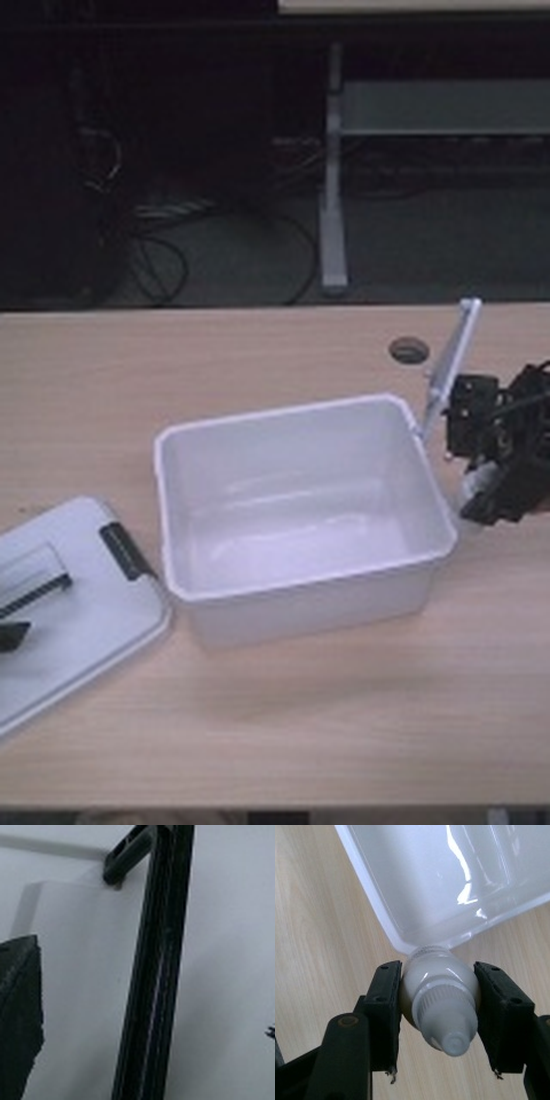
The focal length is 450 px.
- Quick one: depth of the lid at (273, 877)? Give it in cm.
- 16.7 centimetres
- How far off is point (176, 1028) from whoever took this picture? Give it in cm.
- 14.8 centimetres
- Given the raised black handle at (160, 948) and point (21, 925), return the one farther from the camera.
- point (21, 925)
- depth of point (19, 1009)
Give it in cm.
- 8.0 centimetres
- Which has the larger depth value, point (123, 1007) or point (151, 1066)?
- point (123, 1007)
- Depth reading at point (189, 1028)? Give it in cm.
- 14.8 centimetres
